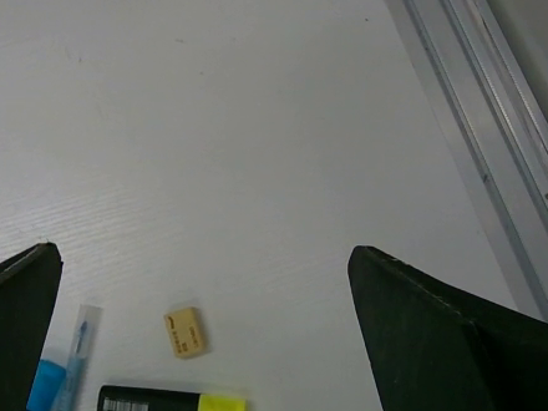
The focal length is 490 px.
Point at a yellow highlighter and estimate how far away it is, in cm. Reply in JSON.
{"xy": [170, 409], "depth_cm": 33.7}
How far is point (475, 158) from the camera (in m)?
0.396
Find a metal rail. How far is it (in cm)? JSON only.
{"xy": [480, 102], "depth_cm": 40.4}
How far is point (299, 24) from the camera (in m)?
0.418
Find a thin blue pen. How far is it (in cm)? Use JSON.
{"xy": [70, 390], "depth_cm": 35.2}
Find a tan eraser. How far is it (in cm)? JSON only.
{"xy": [187, 331], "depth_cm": 35.3}
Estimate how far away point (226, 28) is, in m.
0.423
